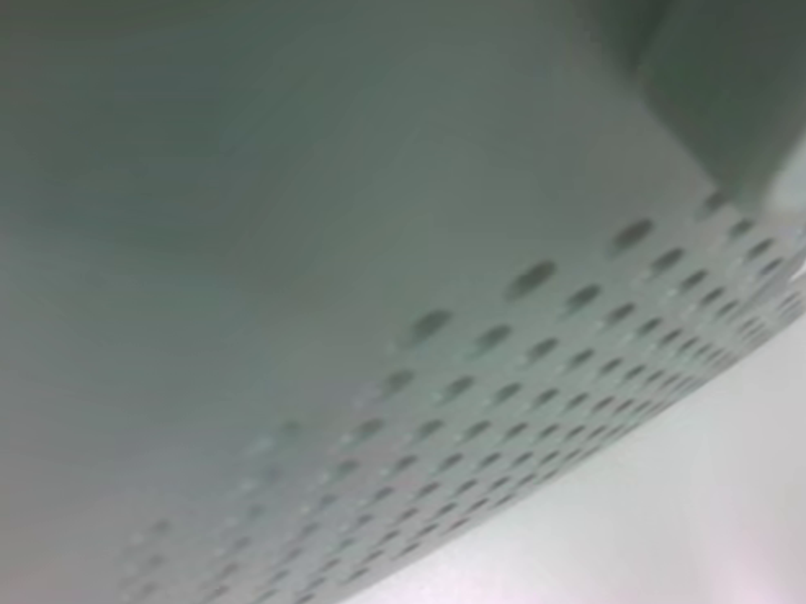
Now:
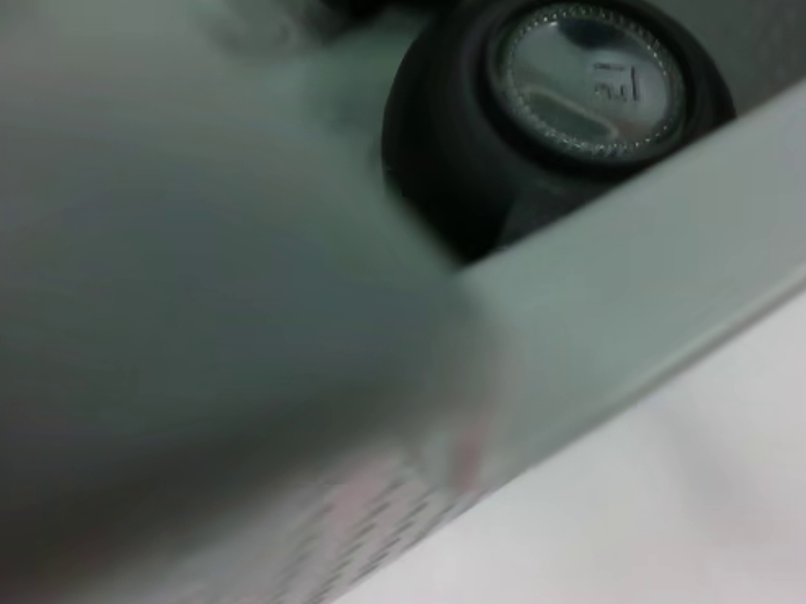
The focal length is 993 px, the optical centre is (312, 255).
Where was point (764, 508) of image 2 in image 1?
[771, 543]
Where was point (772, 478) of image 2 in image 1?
[779, 517]
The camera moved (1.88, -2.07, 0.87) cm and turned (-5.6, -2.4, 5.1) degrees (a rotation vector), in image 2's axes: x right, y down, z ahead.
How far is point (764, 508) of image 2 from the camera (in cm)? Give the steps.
In image 1: (771, 543)
Lens distortion: small
With the camera's turn undone = (771, 543) rotated by (5.6, 2.4, -5.1) degrees = (832, 402)
Disparity in y = 402 - 508 = -106 px
Pixels from centre = 402 - 255 = 147 px
Depth = (focal length * move down - pixels from centre * move ahead) / disparity = (993 * (-2.07) - 147 * 0.87) / (-106) = (-2055.51 - 127.89) / (-106) = -2183.4 / (-106) = 20.6 cm
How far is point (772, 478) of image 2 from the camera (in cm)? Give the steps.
In image 1: (779, 517)
Lens distortion: small
With the camera's turn undone = (779, 517) rotated by (5.6, 2.4, -5.1) degrees = (839, 376)
Disparity in y = 376 - 478 = -102 px
Pixels from centre = 376 - 255 = 121 px
Depth = (focal length * move down - pixels from centre * move ahead) / disparity = (993 * (-2.07) - 121 * 0.87) / (-102) = (-2055.51 - 105.27) / (-102) = -2160.78 / (-102) = 21.2 cm
